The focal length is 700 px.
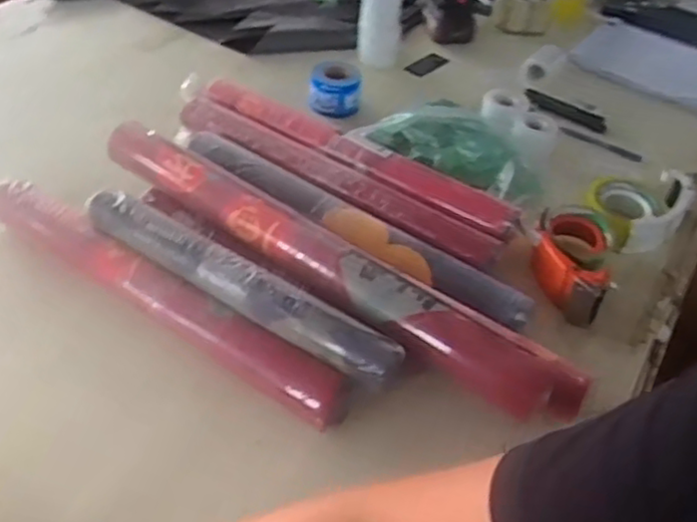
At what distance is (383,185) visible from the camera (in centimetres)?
89.0

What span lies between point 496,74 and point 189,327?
81.8 centimetres

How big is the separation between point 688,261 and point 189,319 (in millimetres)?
643

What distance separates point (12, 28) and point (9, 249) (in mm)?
594

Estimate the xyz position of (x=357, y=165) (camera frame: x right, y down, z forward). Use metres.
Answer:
(0.012, -0.126, 0.927)

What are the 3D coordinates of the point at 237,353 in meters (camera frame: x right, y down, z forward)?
(-0.110, 0.092, 0.702)

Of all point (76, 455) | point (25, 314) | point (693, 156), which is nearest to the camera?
point (76, 455)

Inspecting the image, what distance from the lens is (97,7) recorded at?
1288 mm

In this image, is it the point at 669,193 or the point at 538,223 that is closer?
the point at 538,223

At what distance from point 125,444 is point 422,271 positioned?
360 mm

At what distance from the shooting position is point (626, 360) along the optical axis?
0.784 metres

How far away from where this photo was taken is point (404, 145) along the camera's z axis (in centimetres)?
100.8

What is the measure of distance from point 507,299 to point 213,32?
2.594 feet

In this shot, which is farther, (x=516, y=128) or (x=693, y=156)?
(x=693, y=156)

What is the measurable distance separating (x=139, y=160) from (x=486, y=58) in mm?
726

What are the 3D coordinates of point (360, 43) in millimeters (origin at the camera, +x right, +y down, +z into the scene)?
(21, -385, 1236)

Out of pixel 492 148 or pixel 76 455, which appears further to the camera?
pixel 492 148

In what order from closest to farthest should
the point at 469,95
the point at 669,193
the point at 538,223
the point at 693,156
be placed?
the point at 538,223
the point at 669,193
the point at 693,156
the point at 469,95

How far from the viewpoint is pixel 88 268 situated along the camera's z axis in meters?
0.773

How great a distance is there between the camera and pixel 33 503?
2.203ft

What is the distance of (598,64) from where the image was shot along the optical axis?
124.1cm

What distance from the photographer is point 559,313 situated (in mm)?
810

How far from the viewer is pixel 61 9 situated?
127.8cm
